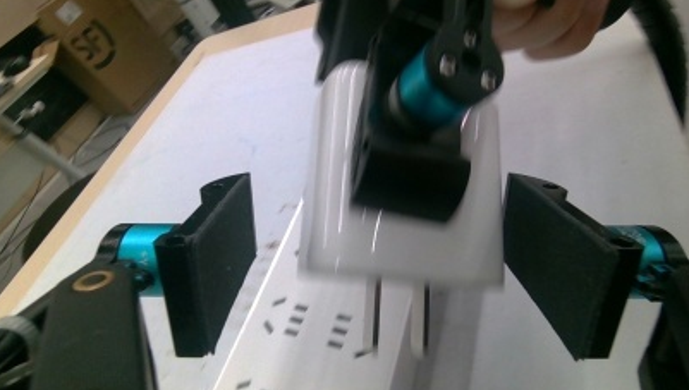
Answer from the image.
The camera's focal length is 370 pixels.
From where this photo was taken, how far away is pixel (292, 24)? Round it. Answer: 52 centimetres
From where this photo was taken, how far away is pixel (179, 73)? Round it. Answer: 57 centimetres
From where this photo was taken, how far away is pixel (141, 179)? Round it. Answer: 40 centimetres
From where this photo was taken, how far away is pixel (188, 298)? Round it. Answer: 7 centimetres
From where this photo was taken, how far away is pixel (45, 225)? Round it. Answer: 94 centimetres
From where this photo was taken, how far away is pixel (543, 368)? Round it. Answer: 16 centimetres
